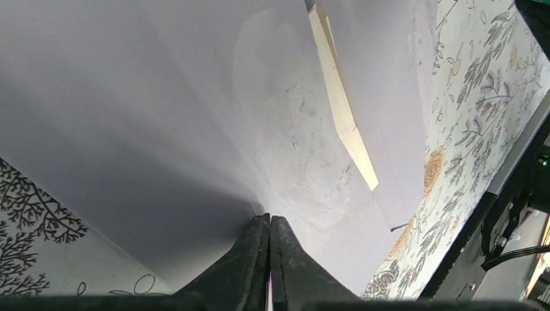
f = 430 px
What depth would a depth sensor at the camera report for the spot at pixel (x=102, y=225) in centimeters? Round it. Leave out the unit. 11
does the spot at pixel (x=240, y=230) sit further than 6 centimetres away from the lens Yep
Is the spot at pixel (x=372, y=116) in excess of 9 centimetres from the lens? Yep
